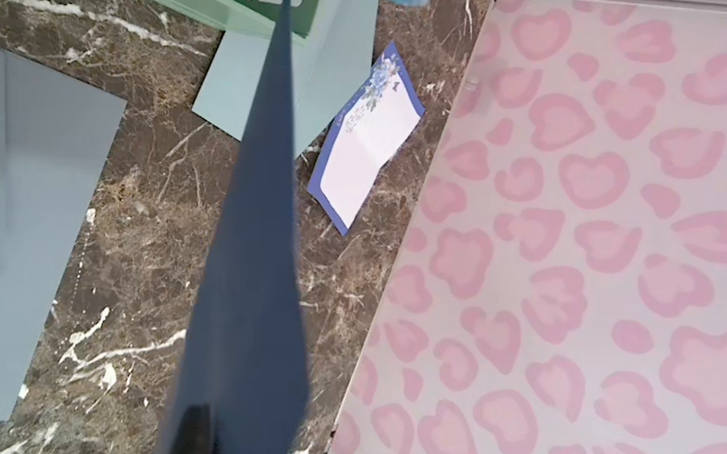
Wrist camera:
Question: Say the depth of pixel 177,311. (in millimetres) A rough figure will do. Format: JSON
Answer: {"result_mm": 449}

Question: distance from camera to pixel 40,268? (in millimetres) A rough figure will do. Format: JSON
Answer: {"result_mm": 323}

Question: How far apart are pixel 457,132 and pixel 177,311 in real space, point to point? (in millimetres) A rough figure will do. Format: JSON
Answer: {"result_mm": 526}

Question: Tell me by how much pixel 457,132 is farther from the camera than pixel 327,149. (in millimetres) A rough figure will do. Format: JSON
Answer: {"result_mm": 304}

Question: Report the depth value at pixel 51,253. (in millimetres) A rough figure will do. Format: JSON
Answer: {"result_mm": 325}

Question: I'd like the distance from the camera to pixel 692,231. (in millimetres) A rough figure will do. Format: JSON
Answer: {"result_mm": 720}

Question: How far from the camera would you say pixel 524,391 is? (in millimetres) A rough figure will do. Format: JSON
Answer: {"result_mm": 779}

